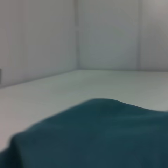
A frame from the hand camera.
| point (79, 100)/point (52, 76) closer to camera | point (79, 100) |
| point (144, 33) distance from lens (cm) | 104 |
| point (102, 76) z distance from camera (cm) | 104 |
